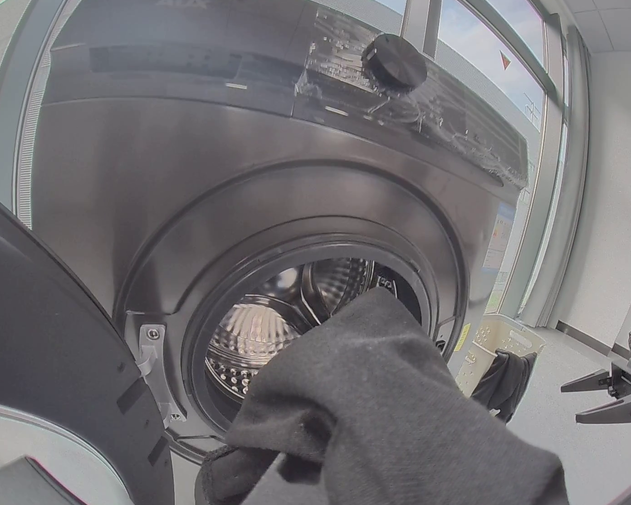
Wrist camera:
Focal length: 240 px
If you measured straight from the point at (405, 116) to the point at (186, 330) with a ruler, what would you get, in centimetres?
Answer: 28.0 centimetres
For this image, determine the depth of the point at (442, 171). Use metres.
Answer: 0.228 metres
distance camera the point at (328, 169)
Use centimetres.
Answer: 19.8 centimetres
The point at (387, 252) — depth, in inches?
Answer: 9.4 inches
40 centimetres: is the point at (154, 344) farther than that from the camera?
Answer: no
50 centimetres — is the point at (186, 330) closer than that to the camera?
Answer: yes
